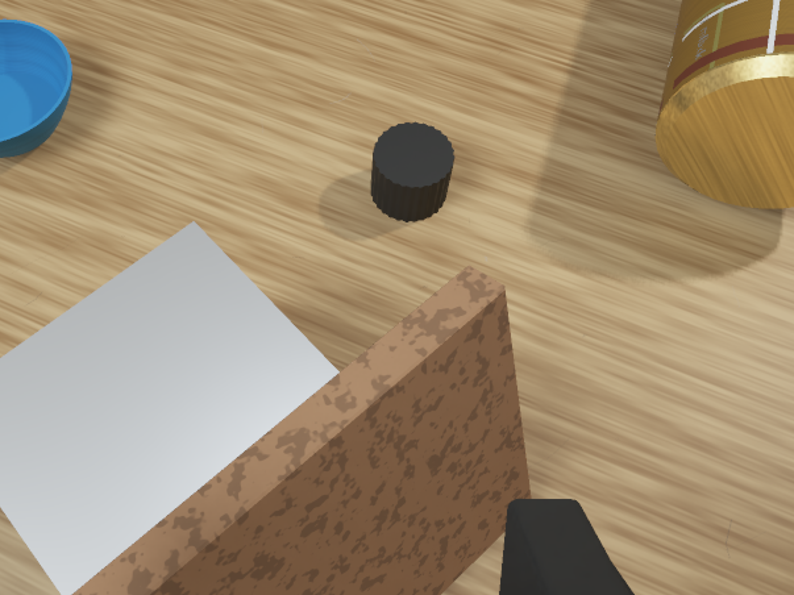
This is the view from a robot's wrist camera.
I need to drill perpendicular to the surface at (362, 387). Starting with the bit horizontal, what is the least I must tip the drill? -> approximately 69 deg
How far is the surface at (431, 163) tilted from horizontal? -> approximately 0 deg
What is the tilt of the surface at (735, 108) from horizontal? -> approximately 90 deg
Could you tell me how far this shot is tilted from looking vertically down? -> approximately 28 deg
